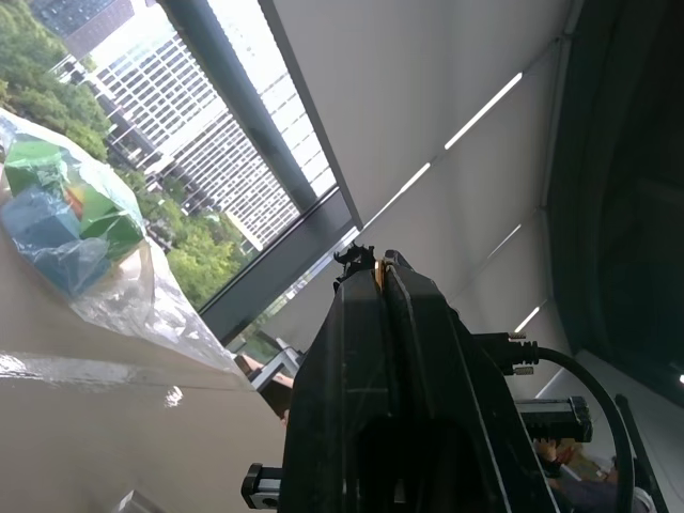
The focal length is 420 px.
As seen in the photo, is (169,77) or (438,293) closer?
(438,293)

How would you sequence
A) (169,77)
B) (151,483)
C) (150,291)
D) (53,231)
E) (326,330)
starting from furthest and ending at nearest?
(169,77), (150,291), (53,231), (151,483), (326,330)

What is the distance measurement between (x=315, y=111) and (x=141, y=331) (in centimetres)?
79.3

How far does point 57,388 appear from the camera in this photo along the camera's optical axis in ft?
1.014

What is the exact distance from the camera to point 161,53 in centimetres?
152.0

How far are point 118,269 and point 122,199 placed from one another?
8.5 cm

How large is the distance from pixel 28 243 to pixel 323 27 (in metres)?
0.850

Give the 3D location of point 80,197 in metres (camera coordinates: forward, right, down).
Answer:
(0.440, -0.274, -0.064)

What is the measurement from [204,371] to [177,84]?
4.527 ft

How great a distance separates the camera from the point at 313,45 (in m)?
1.020

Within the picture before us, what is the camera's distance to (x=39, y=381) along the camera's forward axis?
0.299 m

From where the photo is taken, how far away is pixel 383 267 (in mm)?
93

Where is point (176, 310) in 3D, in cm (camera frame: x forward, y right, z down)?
(63.9, -25.0, 7.9)

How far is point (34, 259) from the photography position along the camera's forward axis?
402 mm

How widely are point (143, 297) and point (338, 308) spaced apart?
54.6 cm

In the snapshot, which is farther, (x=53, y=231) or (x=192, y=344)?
(x=192, y=344)

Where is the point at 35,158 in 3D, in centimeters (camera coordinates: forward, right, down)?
(44.9, -32.8, -10.7)

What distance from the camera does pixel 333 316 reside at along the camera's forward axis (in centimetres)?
7.5

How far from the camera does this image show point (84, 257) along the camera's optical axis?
42.5 cm

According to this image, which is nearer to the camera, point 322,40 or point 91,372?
point 91,372

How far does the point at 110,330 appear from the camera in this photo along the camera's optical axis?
0.449 metres

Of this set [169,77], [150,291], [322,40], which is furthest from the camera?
[169,77]

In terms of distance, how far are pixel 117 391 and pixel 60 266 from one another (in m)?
0.137
